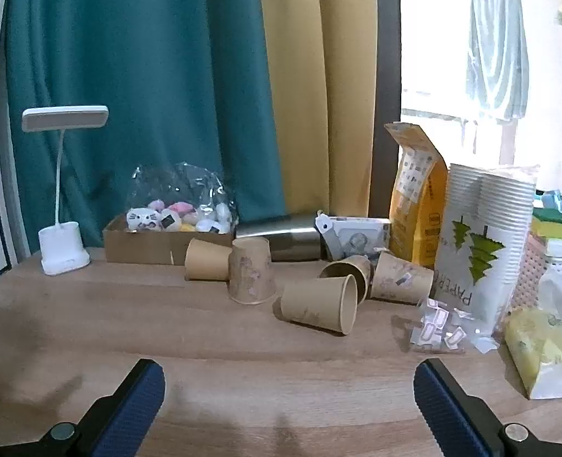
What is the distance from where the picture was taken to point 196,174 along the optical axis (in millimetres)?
650

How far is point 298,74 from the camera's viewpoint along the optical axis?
54.5 cm

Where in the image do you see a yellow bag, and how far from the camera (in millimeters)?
(418, 214), 491 millimeters

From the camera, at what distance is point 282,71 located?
54.2 centimetres

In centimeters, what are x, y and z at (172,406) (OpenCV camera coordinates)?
(-10.8, 17.0, 28.6)

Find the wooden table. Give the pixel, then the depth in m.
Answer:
[239,373], 0.340 m

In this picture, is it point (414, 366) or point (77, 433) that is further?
point (414, 366)

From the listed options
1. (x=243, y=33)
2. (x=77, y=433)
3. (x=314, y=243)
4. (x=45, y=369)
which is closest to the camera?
(x=77, y=433)

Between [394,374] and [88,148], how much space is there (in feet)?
2.35

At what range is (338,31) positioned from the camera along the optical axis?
0.52 meters

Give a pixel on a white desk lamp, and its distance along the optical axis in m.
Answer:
(62, 241), 0.582 m

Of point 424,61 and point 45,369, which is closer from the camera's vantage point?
point 45,369

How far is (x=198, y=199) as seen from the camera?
0.65m

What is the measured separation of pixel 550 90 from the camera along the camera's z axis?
1199mm

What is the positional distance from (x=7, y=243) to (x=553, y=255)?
0.98 metres

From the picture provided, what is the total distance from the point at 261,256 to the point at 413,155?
1.036ft

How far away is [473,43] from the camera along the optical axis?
1.35 meters

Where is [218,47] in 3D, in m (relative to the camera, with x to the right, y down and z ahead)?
(-0.121, -0.358, 0.590)

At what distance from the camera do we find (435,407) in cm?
8.5

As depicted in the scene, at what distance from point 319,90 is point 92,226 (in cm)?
54.6
